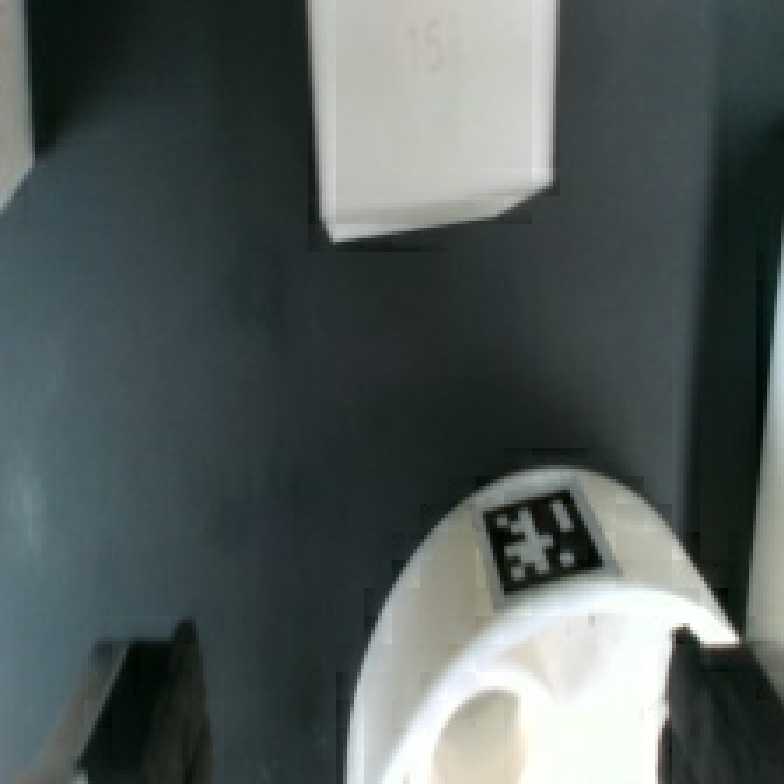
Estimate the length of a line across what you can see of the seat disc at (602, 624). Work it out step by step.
Actual size ~ 7.4 cm
Endpoints: (376, 624), (729, 624)
Apparent size = 729 - 376 = 353 px
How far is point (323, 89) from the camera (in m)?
0.082
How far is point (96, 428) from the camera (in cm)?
12.2
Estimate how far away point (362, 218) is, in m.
0.085
